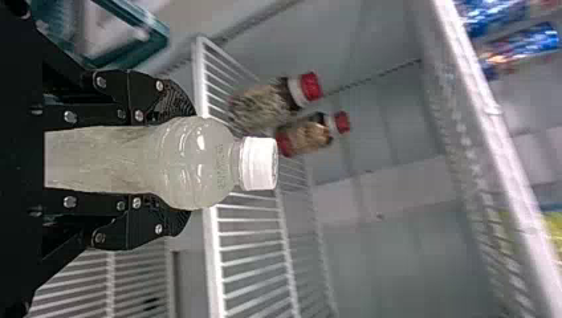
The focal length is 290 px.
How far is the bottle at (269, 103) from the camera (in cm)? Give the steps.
Physical span ≈ 13.0 cm
Edges: (230, 118), (319, 86)
Apparent span = √((319 − 230)² + (118 − 86)²) = 95 px
Depth = focal length × physical span / apparent span = 290 × 13.0 / 95 = 39.7 cm
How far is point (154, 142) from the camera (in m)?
0.140
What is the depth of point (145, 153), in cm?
13.8
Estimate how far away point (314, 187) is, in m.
0.632
